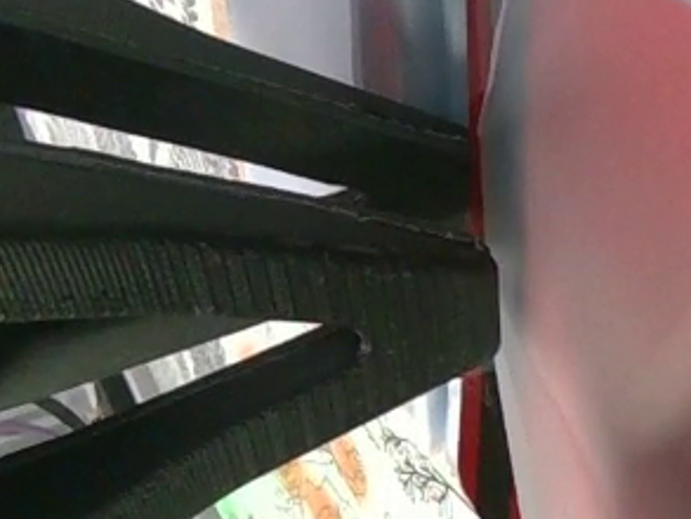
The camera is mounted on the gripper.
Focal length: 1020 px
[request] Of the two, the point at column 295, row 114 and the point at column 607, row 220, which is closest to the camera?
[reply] point at column 607, row 220
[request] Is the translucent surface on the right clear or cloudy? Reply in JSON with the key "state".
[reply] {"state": "cloudy"}
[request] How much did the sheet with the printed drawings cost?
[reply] Can't tell from the photo.
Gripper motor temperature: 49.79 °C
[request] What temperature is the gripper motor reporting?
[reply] 49.79 °C
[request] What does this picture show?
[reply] A close-up of dark, ridged gripper fingers reaching in from the left up to a cloudy, translucent surface with pinkish-red colouring, with red edging and a sheet of printed drawings behind.
